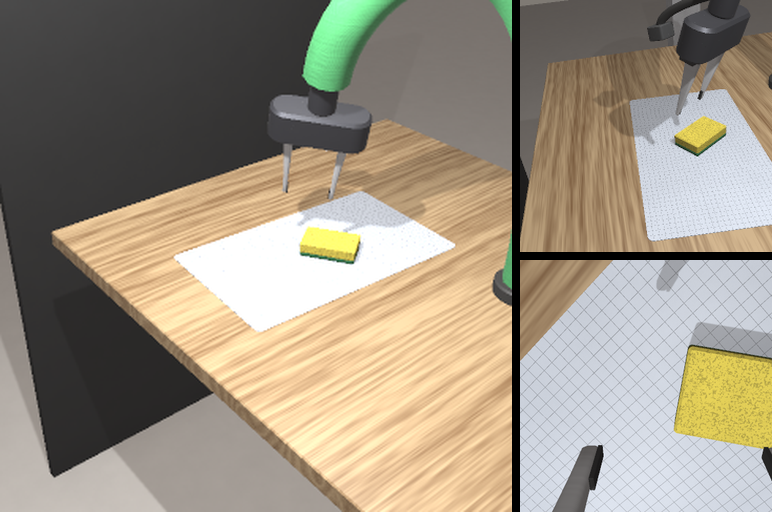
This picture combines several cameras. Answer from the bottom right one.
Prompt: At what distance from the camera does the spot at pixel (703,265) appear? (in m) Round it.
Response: 0.20 m.

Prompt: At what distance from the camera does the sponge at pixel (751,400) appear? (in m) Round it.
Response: 0.19 m.

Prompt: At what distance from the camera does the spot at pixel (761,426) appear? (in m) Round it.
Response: 0.19 m.

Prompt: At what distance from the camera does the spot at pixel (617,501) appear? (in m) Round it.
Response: 0.24 m.

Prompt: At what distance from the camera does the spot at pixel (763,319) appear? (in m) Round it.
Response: 0.20 m.

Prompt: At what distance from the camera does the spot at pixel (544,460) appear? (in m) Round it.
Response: 0.24 m.

